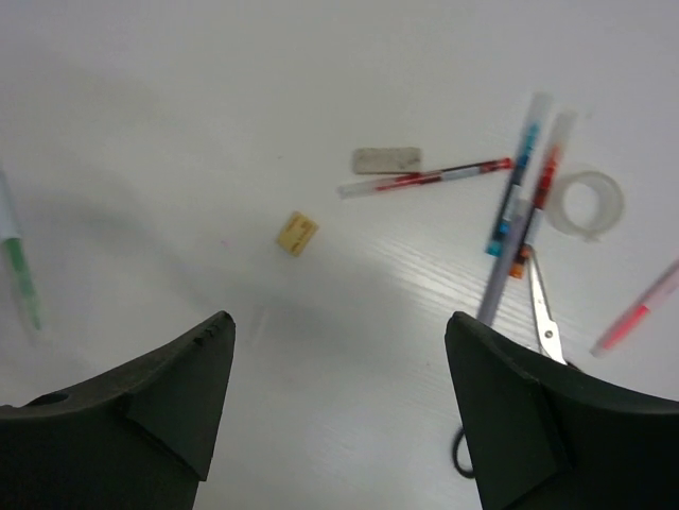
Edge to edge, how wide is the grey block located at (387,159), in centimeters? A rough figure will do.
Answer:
2 cm
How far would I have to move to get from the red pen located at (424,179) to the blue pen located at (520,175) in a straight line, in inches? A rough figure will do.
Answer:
3 in
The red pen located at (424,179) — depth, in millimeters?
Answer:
344 mm
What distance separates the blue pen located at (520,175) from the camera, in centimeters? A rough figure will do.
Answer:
34 cm
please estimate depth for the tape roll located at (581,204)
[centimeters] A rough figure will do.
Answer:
34 cm
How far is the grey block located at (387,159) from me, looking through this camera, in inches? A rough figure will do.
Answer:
14 in
